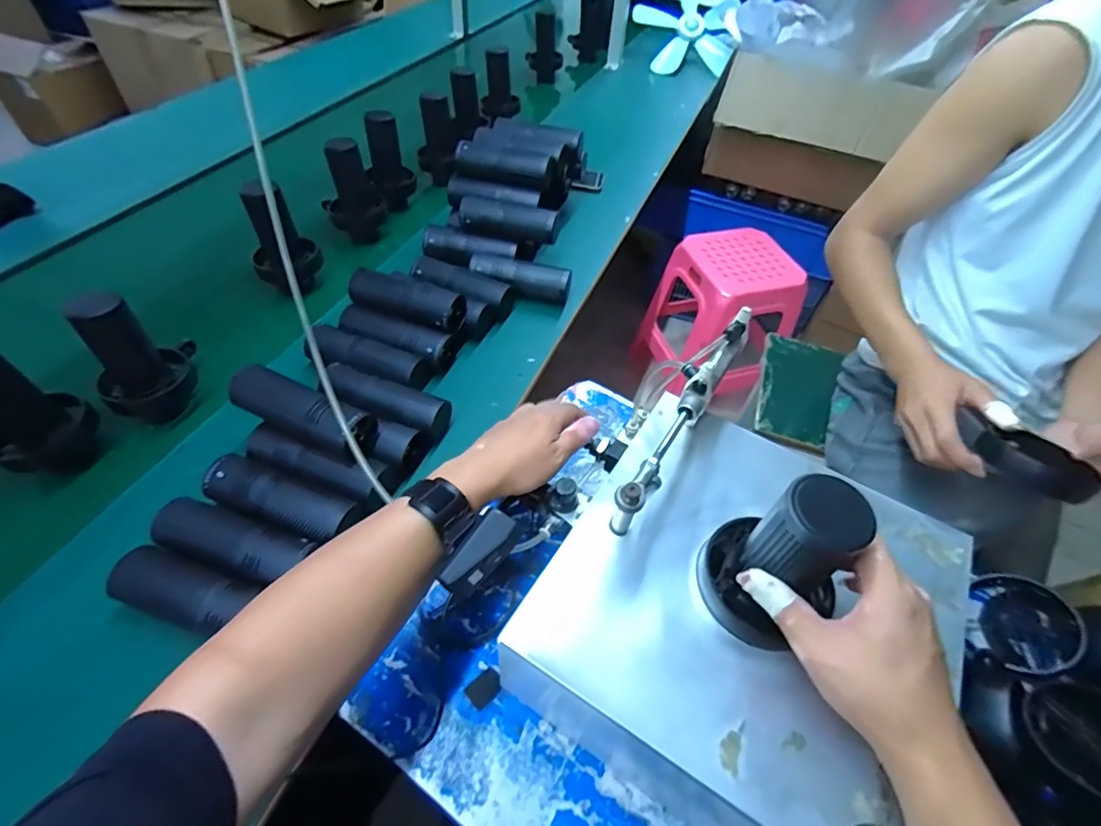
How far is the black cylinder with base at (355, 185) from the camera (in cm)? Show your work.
Endpoints: (325, 142), (374, 243)
Physical span ≈ 19.6 cm
Span in the image = sqrt((374 - 325)^2 + (243 - 142)^2) = 112 px
Focal length ≈ 510 px
Distance from the camera = focal length * physical span / span in the image = 510 * 19.6 / 112 = 89.2 cm
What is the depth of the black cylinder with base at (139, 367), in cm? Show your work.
Endpoints: (64, 310), (194, 394)
Physical span ≈ 17.9 cm
Span in the image = sqrt((194 - 64)^2 + (394 - 310)^2) = 155 px
Distance from the camera = focal length * physical span / span in the image = 510 * 17.9 / 155 = 58.9 cm
